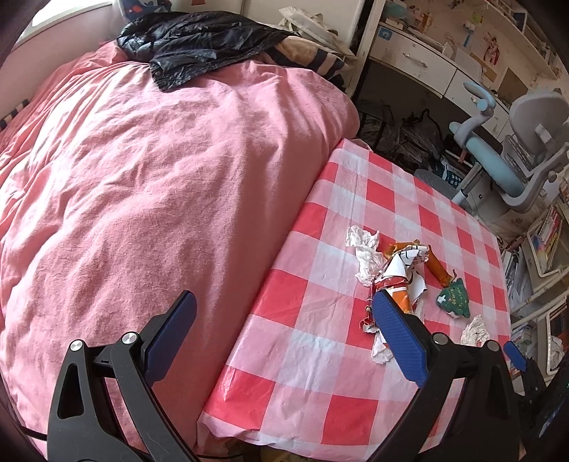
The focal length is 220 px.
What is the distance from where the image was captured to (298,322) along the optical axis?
19.7 cm

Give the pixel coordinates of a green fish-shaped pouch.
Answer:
[453, 302]

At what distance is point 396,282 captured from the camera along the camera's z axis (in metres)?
0.21

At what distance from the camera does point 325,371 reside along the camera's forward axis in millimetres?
172

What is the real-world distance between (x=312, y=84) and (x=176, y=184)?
40.9cm

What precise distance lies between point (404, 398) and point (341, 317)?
0.13 m

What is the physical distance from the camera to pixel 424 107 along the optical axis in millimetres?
1112

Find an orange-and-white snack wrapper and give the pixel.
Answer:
(398, 281)

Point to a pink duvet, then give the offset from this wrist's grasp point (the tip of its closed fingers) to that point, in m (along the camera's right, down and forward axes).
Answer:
[142,178], offset (-0.148, -0.091, 0.063)

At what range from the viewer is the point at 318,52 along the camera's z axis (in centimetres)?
45.9

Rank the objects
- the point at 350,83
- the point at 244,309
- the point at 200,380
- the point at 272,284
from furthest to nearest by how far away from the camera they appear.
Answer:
the point at 350,83 → the point at 272,284 → the point at 244,309 → the point at 200,380

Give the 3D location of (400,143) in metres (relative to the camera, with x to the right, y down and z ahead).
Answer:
(0.738, -0.554, 1.159)

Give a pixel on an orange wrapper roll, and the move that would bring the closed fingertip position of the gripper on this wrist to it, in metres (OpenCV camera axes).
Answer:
(439, 272), offset (0.228, 0.026, 0.126)

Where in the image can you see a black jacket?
(199, 43)

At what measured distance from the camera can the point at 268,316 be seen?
0.19m

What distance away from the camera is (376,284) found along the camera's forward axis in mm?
224

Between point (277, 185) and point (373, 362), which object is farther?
point (277, 185)

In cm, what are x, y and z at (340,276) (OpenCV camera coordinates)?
(6.4, 5.0, 23.6)

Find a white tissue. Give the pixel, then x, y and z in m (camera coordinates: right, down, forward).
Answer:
(363, 245), at (0.095, 0.017, 0.248)

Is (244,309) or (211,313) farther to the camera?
(244,309)

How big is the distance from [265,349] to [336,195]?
0.22 metres

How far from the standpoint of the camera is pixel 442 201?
1.246 ft

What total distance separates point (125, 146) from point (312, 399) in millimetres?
346
